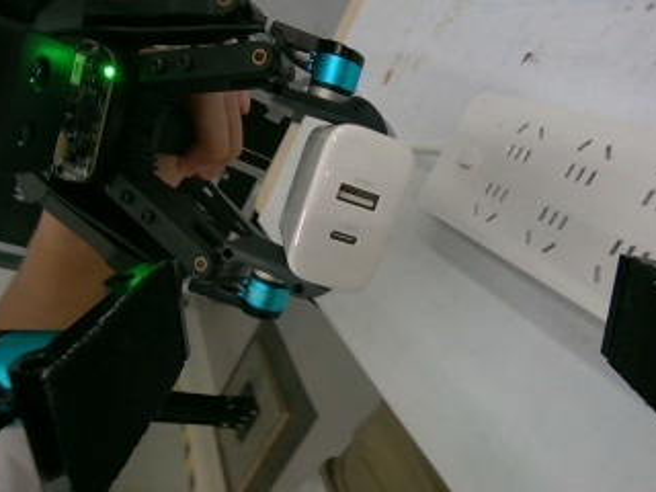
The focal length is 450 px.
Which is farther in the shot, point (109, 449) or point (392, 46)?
point (392, 46)

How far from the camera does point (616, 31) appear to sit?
255mm

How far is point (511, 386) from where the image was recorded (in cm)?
24.4

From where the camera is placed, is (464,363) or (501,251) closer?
(501,251)

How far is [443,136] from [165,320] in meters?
0.307

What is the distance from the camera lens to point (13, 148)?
0.446 feet

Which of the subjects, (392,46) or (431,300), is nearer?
(431,300)

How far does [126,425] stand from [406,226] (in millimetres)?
298

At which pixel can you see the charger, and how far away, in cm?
[347, 206], 12.8 cm

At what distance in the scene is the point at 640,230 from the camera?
18.7cm

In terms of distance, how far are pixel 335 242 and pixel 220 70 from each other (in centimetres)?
6.8

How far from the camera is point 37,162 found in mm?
148

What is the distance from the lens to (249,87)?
152 mm

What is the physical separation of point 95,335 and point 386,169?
85mm

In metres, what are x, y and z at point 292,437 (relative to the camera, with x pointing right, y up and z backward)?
(-0.124, -0.680, -1.584)

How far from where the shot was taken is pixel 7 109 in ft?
0.424

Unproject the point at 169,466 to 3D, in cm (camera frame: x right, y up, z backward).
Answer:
(-80.0, -111.6, -227.9)

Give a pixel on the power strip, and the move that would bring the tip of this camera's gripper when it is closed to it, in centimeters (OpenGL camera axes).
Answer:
(607, 206), offset (11.7, 2.5, -9.0)

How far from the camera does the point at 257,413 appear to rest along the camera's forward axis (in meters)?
1.824
